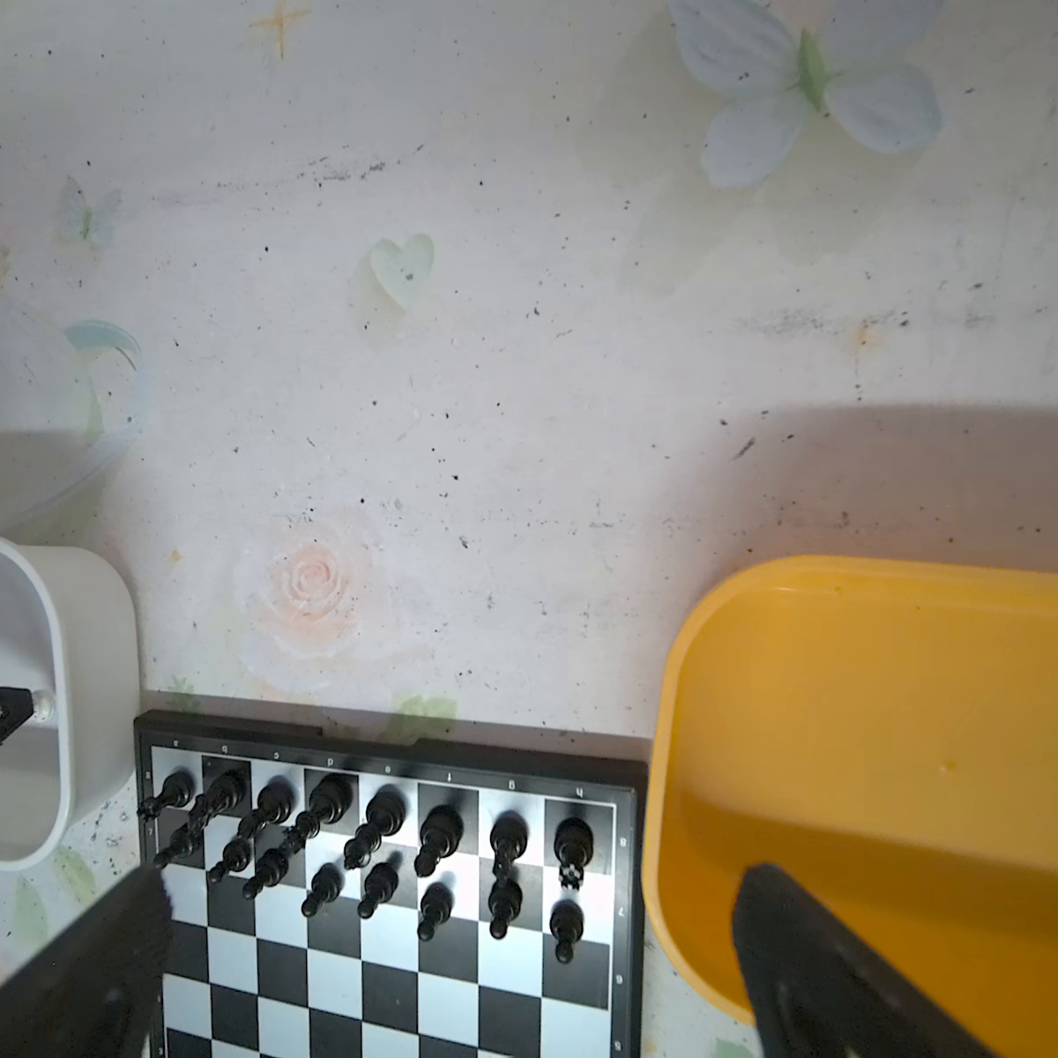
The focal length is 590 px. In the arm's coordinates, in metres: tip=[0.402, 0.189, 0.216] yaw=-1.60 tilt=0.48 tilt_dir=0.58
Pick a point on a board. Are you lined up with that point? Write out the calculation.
Board: pixel (278, 982)
Going straight down, the gripper lands at: (565, 634)
Offset right in the image ≈ -0.152 m
Offset up in the image ≈ -0.188 m
Image right, in the arm's axes = (cos(yaw), sin(yaw)) = (cos(-1.60), sin(-1.60)) = (-0.029, -1.000)
Image up, in the arm's axes = (-sin(yaw), cos(yaw)) = (1.000, -0.029)
Move = offset right · image right + offset up · image up = -0.152 · (-0.029, -1.000) + (-0.188) · (1.000, -0.029) = (-0.184, 0.157) m
Target = tip + move = (0.402, 0.189) + (-0.184, 0.157) = (0.218, 0.346) m
Distance to move = √((-0.184)² + 0.157²) = 0.242 m
Lined up (within 0.02 m)? 0.242 ≥ 0.02, so no
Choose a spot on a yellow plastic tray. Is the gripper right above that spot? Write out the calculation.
Yellow plastic tray: pixel (1018, 758)
Going straight down, the gripper lands at: (565, 634)
Offset right in the image ≈ 0.184 m
Offset up in the image ≈ -0.037 m
Image right, in the arm's axes = (cos(yaw), sin(yaw)) = (cos(-1.60), sin(-1.60)) = (-0.029, -1.000)
Image up, in the arm's axes = (-sin(yaw), cos(yaw)) = (1.000, -0.029)
Move = offset right · image right + offset up · image up = 0.184 · (-0.029, -1.000) + (-0.037) · (1.000, -0.029) = (-0.042, -0.183) m
Target = tip + move = (0.402, 0.189) + (-0.042, -0.183) = (0.360, 0.006) m
Distance to move = √((-0.042)² + (-0.183)²) = 0.188 m
Lined up (within 0.02 m)? 0.188 ≥ 0.02, so no
